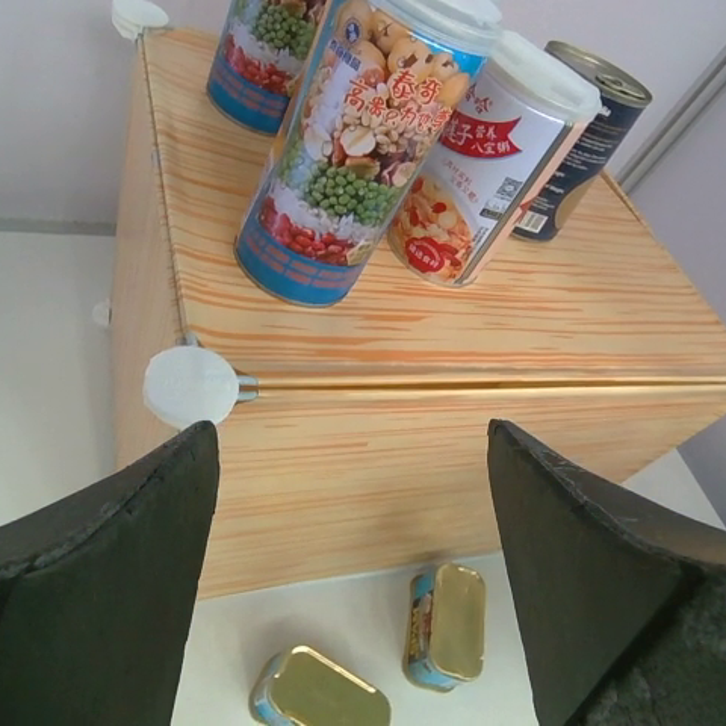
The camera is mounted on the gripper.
Is my hand nearer to the tall can at 394,64 or to the gold tin at 303,688? Reply in plain English.
Answer: For the tall can at 394,64 versus the gold tin at 303,688, the item nearer the tool tip is the tall can.
